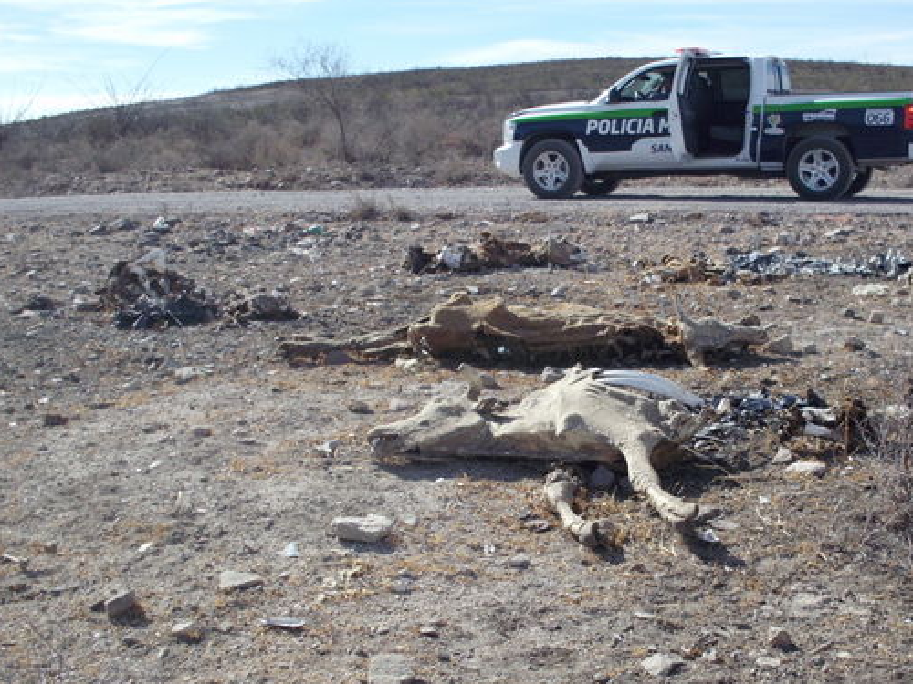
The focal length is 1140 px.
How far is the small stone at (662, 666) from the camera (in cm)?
355.7
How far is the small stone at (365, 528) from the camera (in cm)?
444.5
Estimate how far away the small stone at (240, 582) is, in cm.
412.1
